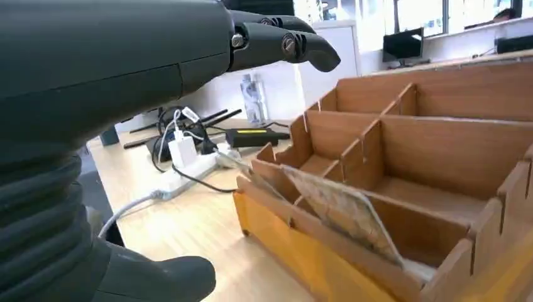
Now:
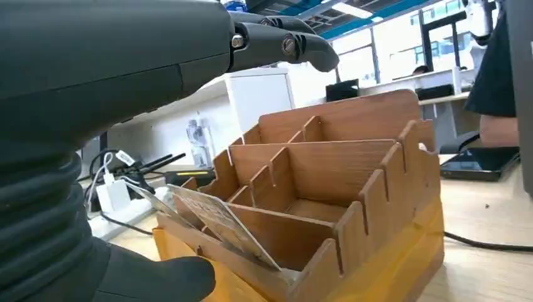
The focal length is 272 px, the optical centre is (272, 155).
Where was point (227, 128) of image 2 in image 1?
[281, 84]
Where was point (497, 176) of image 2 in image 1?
out of view
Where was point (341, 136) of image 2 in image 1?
[445, 109]
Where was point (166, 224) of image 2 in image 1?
[246, 189]
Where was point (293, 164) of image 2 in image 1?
[386, 138]
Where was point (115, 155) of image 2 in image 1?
[182, 112]
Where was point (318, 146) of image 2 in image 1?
[424, 122]
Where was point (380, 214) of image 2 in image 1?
[517, 212]
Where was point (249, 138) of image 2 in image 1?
[326, 103]
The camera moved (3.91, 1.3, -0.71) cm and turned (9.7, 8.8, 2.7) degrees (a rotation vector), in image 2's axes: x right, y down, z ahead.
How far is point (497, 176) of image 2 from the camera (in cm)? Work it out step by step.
Match in image 1: out of view, so can't triangulate
Estimated depth ≈ 32.7 cm
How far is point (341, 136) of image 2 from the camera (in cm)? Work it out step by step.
Match in image 1: (445, 109)
Lens distortion: small
With the camera's turn undone = (445, 109) rotated by (-9.7, -8.8, -2.7) degrees = (388, 151)
Shift in x = 388 - 341 = 47 px
Pixels from centre = 388 - 272 = 116 px
Depth = (focal length × move right - pixels from centre × move ahead) / shift = (272 × 3.91 - 116 × (-0.71)) / 47 = (1063.52 - (-82.36)) / 47 = 1145.88 / 47 = 24.4 cm
